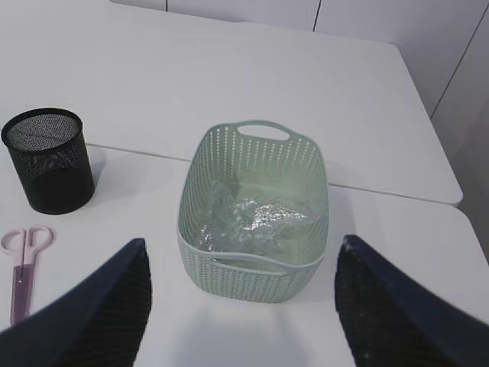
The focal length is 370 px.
Projected onto the approach axis, the distance from the fingertips to the basket seen at x=256, y=221 comes to 27.0 centimeters.
To be in line with the basket seen at x=256, y=221, the fingertips should slide 2.1 centimeters right.
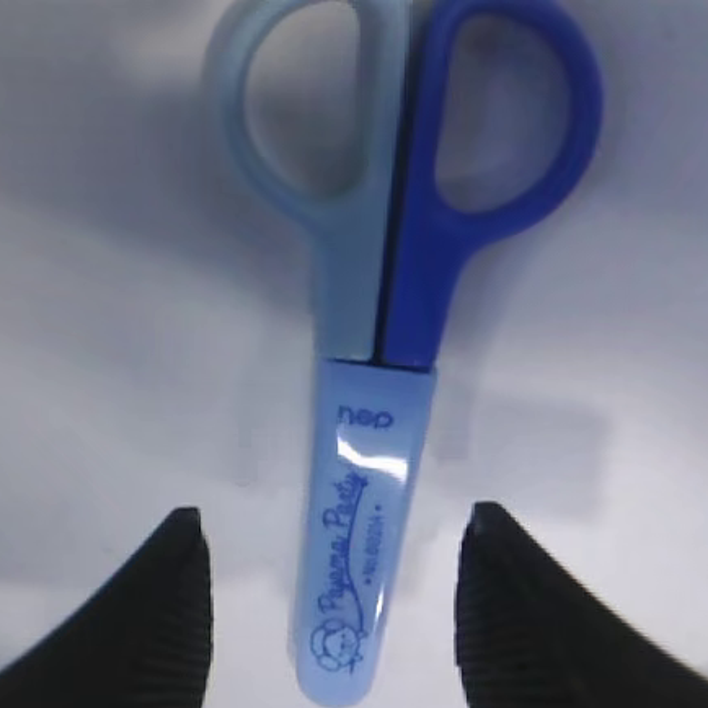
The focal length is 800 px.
Projected onto the approach axis, the distance from the fingertips to the blue scissors seen at x=384, y=325 comes to 1.5 centimeters.
To be in line with the blue scissors seen at x=384, y=325, the fingertips should slide 0.9 centimeters right.
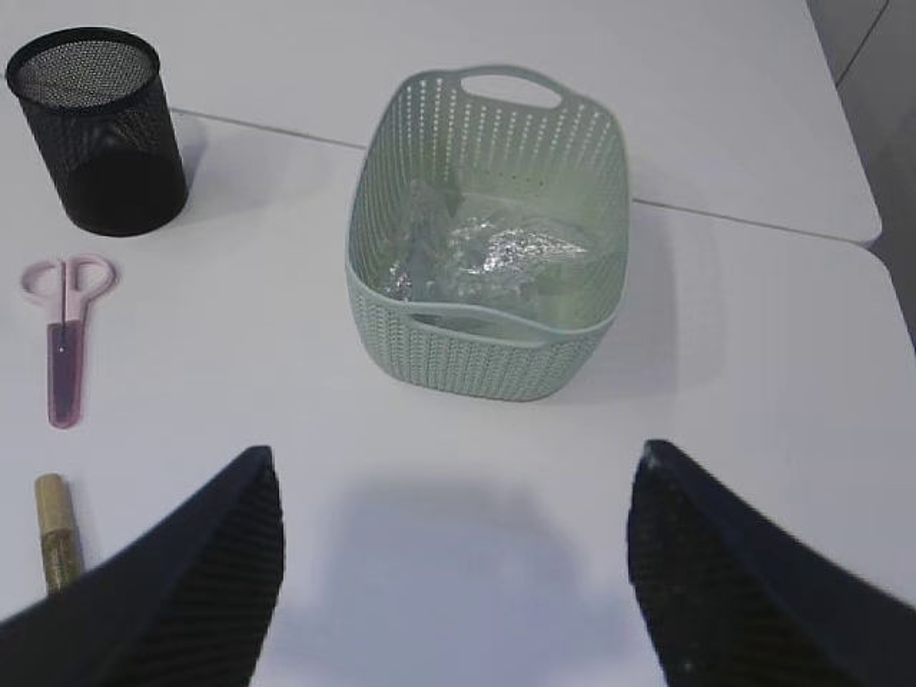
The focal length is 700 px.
Projected onto the approach axis, the distance from the fingertips to the basket seen at x=494, y=345 comes to 21.9 centimeters.
To be in line with the basket seen at x=494, y=345, the fingertips should slide 2.5 centimeters right.
